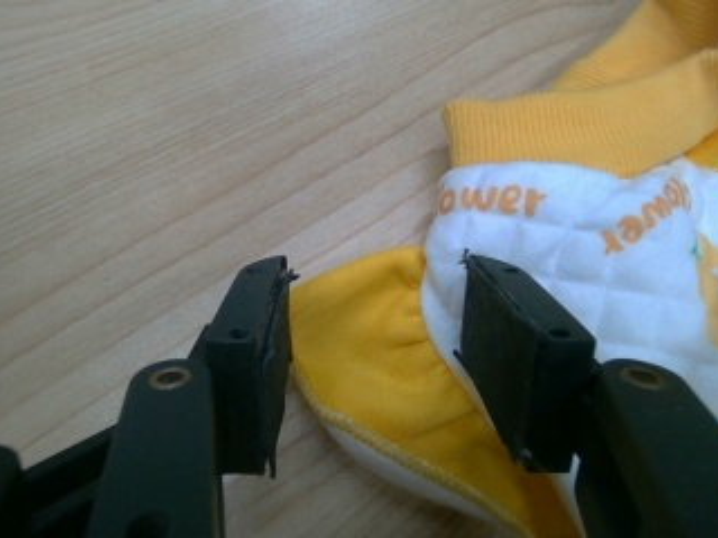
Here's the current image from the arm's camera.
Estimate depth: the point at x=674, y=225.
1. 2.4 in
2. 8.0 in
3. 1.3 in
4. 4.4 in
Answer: 4.
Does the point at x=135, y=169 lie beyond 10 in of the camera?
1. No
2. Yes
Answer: 1.
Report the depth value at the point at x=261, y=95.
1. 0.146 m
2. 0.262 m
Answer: 1.
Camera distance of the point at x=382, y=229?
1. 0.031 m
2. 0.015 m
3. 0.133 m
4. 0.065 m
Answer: 3.
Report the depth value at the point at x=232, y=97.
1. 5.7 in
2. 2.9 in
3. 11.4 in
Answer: 1.
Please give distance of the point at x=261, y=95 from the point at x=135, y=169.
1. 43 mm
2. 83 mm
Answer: 1.
